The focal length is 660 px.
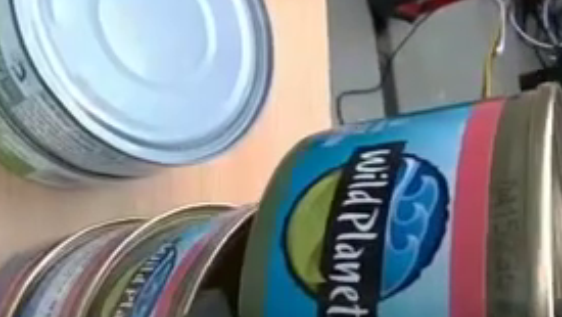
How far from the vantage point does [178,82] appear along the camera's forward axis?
8.05 inches

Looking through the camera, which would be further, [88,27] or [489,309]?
[88,27]

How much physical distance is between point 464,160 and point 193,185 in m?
0.186

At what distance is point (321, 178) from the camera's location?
0.108m

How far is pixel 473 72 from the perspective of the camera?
2527 mm

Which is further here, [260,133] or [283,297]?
[260,133]

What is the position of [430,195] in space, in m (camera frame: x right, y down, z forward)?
(0.022, 0.005, 0.097)

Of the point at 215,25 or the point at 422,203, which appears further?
the point at 215,25

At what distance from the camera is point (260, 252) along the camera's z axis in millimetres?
106

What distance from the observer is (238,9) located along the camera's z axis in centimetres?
22.2

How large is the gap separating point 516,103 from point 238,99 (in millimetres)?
123

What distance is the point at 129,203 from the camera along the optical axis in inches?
9.97

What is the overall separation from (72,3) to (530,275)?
0.479 ft

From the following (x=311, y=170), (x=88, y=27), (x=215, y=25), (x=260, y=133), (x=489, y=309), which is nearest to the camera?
(x=489, y=309)

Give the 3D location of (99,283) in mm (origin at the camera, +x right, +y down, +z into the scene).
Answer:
(-42, 29, 155)

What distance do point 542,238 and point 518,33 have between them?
9.575 feet

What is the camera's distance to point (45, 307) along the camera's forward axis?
0.545 ft

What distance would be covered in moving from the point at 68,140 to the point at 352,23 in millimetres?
1969

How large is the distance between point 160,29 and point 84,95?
0.033 m

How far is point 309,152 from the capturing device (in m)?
0.115

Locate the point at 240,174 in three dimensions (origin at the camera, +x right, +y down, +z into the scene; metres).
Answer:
(-0.017, 0.008, 0.292)

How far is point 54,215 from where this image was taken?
23.2 centimetres

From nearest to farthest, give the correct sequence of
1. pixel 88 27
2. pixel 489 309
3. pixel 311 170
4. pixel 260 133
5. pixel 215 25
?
pixel 489 309
pixel 311 170
pixel 88 27
pixel 215 25
pixel 260 133
